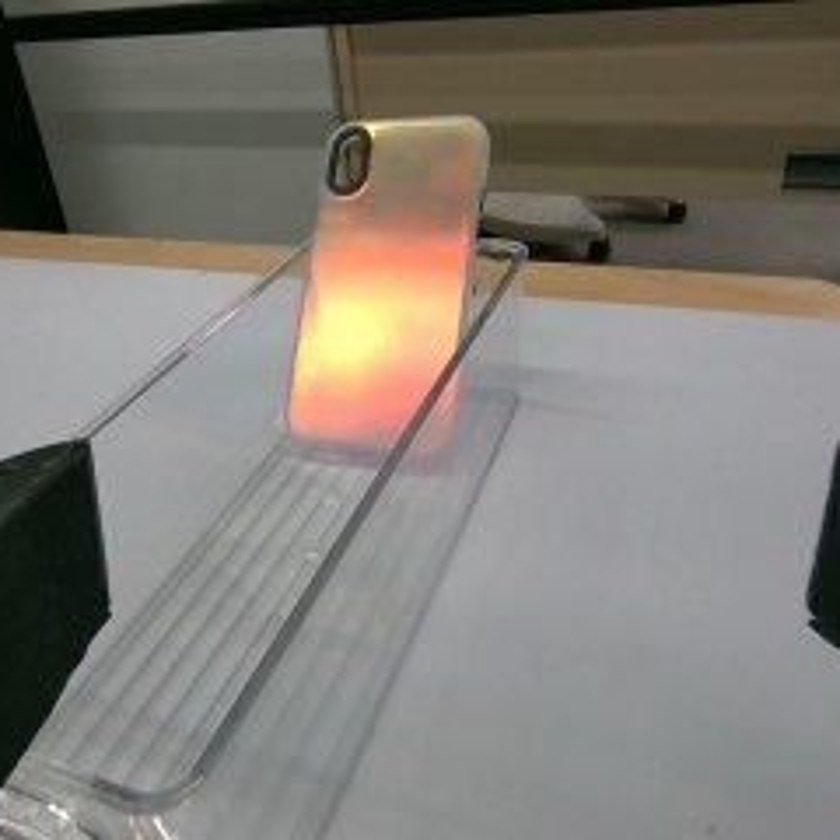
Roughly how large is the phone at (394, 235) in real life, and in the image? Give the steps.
True size ≈ 14.1 cm
Edge pixels: (365, 446), (411, 120)
Size in pixels = √((411 − 365)² + (446 − 120)²) = 329 px
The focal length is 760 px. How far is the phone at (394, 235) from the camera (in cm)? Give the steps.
Depth = focal length × true size ÷ size in pixels = 760 × 14.1 ÷ 329 = 32.6 cm
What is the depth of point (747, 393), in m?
0.34
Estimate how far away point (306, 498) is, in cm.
30.4
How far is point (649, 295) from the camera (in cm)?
47.1
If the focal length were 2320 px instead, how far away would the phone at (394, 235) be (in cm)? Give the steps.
Depth = focal length × true size ÷ size in pixels = 2320 × 14.1 ÷ 329 = 99.4 cm
